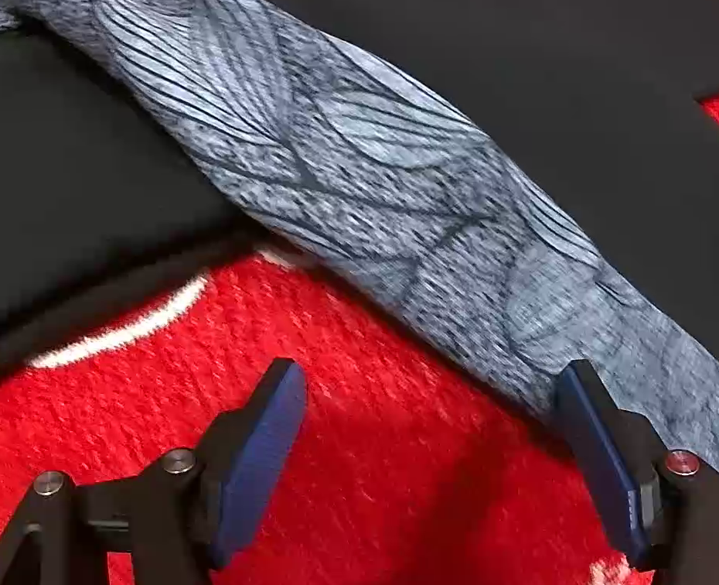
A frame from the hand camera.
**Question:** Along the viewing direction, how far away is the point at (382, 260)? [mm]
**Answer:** 122 millimetres

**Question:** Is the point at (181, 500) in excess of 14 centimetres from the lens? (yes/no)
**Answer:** no

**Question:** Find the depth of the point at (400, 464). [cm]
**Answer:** 12.7 centimetres

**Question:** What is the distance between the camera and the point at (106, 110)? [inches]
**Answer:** 5.4 inches

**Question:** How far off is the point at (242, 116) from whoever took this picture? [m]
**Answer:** 0.121 metres

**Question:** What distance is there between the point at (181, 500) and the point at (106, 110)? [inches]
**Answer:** 5.0 inches

